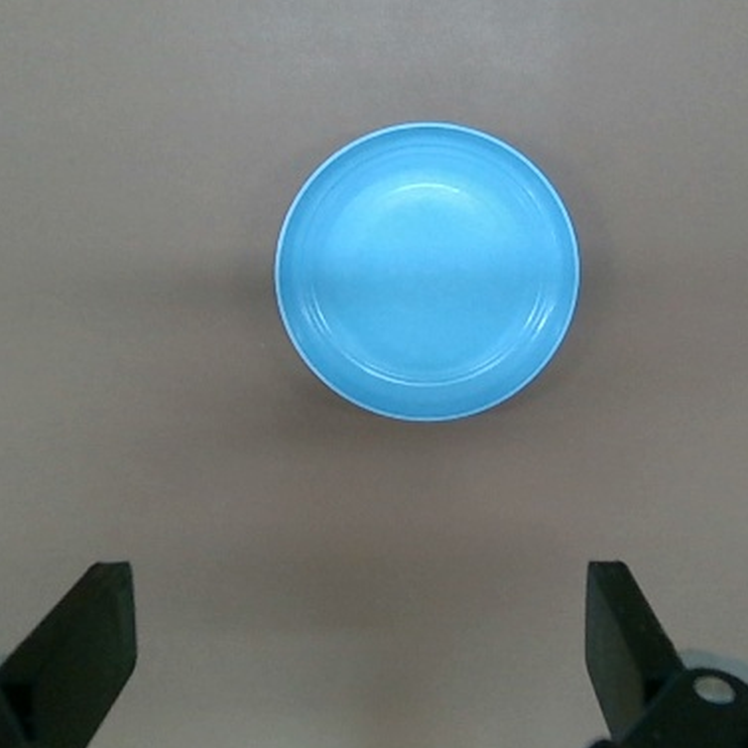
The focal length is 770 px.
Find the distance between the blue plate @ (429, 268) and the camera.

Approx. 52.0 centimeters.

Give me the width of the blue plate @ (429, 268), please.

Approx. 19.7 centimeters.

